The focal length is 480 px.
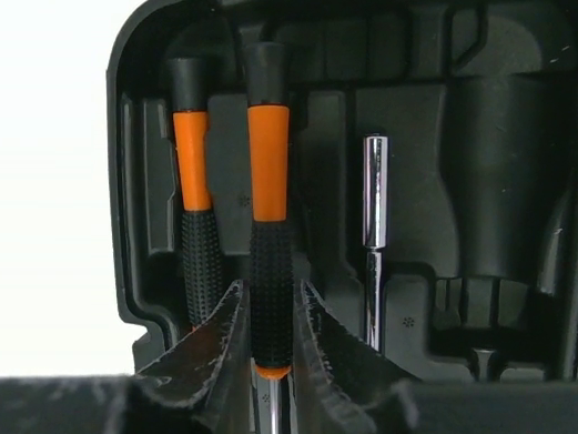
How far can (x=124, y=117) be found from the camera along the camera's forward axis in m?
0.153

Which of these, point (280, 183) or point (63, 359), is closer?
point (280, 183)

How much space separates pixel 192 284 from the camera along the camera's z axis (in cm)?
16.3

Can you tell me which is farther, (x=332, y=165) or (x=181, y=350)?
(x=332, y=165)

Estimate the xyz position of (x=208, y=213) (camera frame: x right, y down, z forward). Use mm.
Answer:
(-28, -1, 158)

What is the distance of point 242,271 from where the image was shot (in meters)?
0.163

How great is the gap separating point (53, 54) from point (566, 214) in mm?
190

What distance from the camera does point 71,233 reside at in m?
0.203

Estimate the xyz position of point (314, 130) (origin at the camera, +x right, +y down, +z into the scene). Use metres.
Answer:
(0.007, -0.027, 0.145)

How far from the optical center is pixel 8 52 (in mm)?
191

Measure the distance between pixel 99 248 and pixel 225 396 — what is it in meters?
0.154

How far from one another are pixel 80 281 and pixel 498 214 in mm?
172

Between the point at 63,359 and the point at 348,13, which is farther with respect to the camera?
the point at 63,359

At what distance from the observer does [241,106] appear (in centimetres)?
14.8

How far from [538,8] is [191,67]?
0.100 m

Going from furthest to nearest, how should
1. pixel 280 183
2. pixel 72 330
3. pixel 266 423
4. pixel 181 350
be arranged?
pixel 72 330 → pixel 266 423 → pixel 280 183 → pixel 181 350

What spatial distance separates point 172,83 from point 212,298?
7.3 cm

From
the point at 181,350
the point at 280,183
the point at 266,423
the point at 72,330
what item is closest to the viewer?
the point at 181,350

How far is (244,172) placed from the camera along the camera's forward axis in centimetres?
15.2

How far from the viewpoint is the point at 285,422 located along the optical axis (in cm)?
17.2

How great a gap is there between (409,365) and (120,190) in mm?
112

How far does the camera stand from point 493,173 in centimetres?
14.5

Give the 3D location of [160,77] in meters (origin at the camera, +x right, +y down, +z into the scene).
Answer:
(-0.042, -0.045, 0.152)
